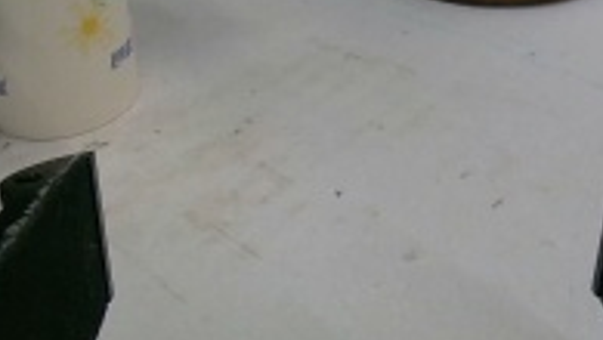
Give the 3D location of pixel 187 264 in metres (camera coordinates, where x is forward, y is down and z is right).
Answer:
(0.175, 0.025, -0.030)

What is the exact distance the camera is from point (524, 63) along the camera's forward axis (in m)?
0.25

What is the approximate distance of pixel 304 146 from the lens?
0.21m

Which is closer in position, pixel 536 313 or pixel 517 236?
pixel 536 313

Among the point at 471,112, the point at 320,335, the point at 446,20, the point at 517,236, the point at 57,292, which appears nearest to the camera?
the point at 57,292

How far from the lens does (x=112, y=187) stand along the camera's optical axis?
0.667 ft

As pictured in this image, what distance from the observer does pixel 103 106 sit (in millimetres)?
226

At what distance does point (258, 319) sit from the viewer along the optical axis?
15.9cm

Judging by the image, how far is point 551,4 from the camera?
28.3 cm

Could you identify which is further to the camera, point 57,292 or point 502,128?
point 502,128

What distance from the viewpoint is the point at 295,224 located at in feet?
0.61

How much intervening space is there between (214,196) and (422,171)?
62mm

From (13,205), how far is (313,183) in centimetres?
12.0

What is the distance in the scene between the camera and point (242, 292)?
0.17 metres

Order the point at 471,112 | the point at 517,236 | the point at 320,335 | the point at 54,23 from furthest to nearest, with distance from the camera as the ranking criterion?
the point at 471,112 > the point at 54,23 > the point at 517,236 > the point at 320,335

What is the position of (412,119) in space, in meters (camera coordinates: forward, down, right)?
(0.223, -0.016, 0.036)

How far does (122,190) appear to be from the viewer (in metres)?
0.20

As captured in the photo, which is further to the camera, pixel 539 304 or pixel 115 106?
pixel 115 106

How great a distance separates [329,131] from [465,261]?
0.226 feet

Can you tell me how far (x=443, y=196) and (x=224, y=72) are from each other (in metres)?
0.10

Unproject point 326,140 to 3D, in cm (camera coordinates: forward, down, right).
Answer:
(21.5, -0.9, 0.8)

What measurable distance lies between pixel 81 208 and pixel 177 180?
106mm

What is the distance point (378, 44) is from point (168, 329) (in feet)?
0.49
